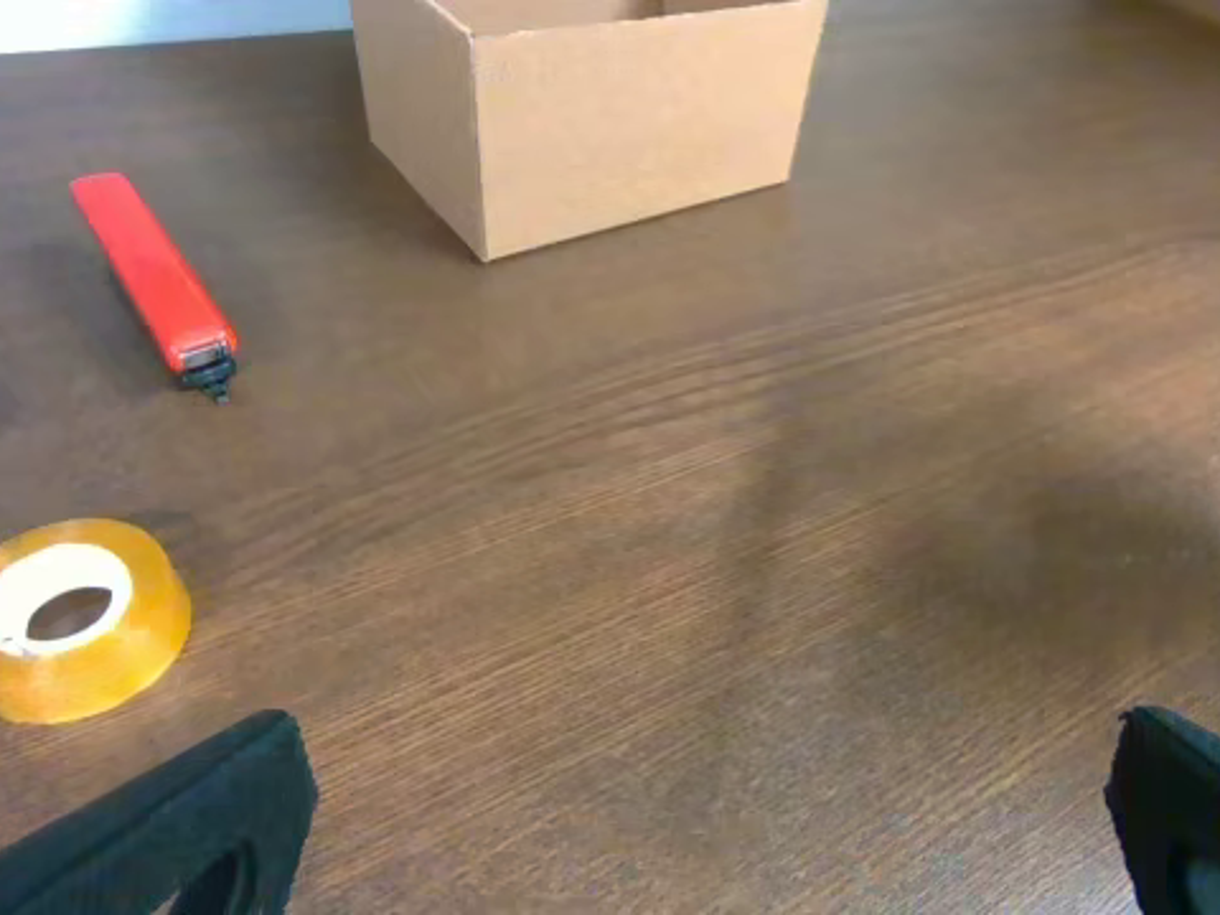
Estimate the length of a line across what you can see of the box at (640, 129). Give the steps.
Physical size: about 22.5 cm
Edges: (369, 129), (796, 129)
Apparent size = 796 - 369 = 427 px
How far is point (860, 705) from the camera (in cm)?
25.4
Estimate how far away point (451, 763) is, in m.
0.22
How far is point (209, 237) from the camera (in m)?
0.37
